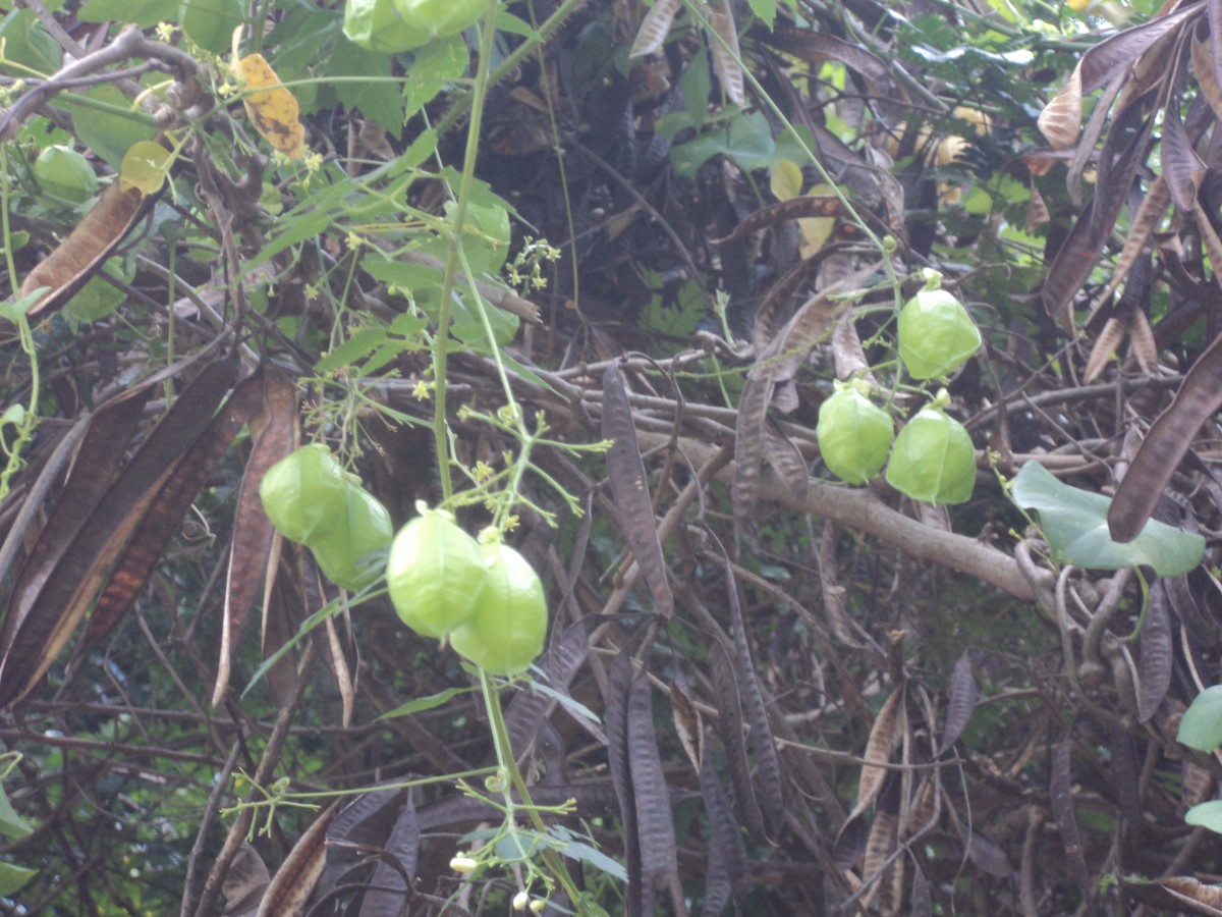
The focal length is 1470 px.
1. Am I right that the inflated green fruit capsule at pixel column 505, row 615 is closer to the camera than the vine stem at pixel column 520, row 787, or not?
Yes
2. Am I right that the surface at column 720, row 144 is closer to the camera than the green leaf at pixel column 1092, row 534, or not?
No
3. Am I right that the surface at column 68, row 592 is closer to the camera than the surface at column 936, row 534, or not?
Yes
